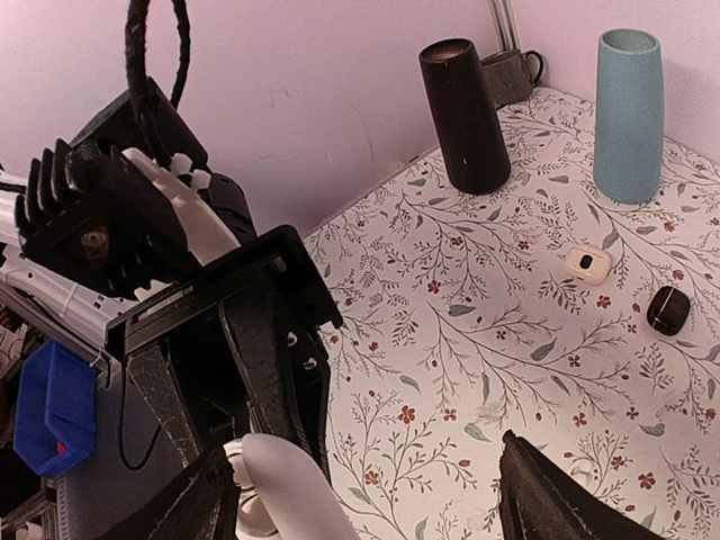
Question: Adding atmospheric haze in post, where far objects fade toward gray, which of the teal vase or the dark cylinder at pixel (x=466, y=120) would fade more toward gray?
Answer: The dark cylinder

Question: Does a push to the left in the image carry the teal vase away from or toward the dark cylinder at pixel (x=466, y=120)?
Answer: Toward

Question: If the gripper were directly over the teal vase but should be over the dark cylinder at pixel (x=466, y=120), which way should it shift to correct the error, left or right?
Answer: Left

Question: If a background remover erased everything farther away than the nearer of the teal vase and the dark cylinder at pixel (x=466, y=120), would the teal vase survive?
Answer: Yes

